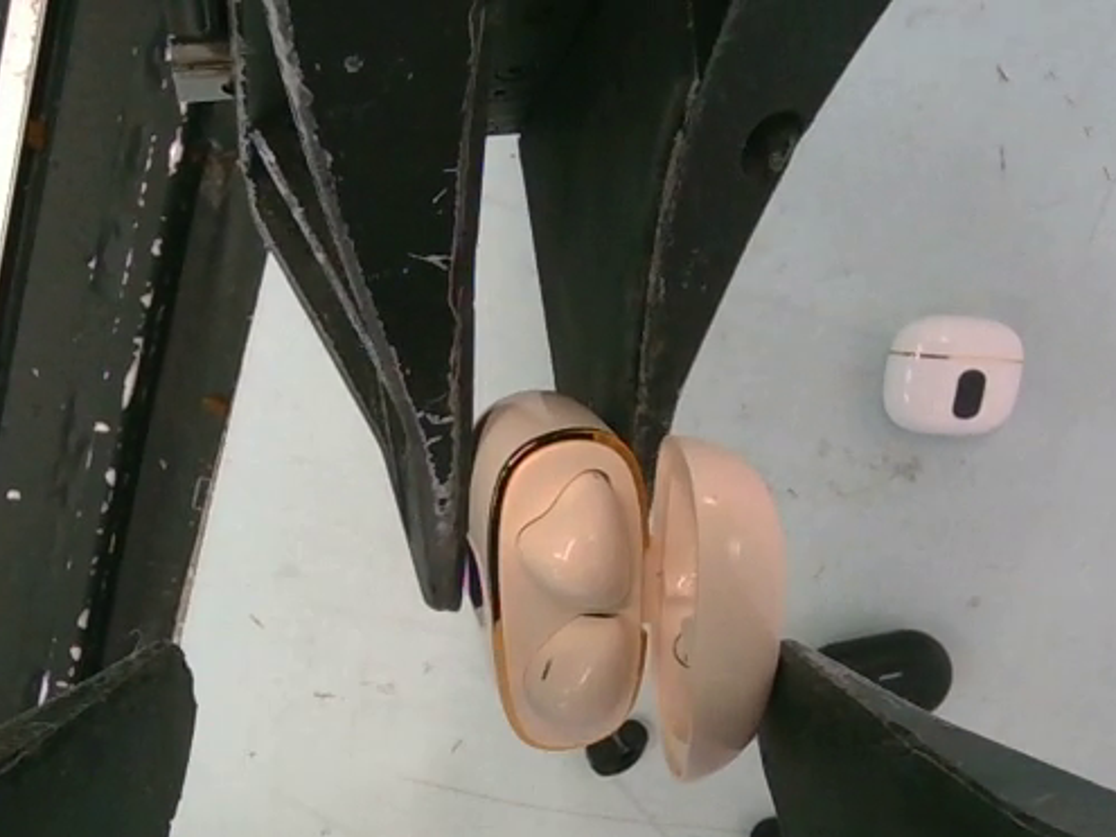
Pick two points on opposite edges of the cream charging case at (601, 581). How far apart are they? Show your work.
Actual span ≈ 4.3 cm
Opposite edges: (472, 555), (781, 619)
Apparent span = √((781 − 472)² + (619 − 555)²) = 316 px
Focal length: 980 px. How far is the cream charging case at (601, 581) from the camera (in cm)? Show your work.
Depth = focal length × actual span / apparent span = 980 × 4.3 / 316 = 13.3 cm
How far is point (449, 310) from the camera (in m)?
0.120
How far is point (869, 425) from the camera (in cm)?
39.0
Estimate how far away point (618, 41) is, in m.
0.121
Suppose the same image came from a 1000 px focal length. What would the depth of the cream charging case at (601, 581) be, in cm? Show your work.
Depth = focal length × actual span / apparent span = 1000 × 4.3 / 316 = 13.6 cm
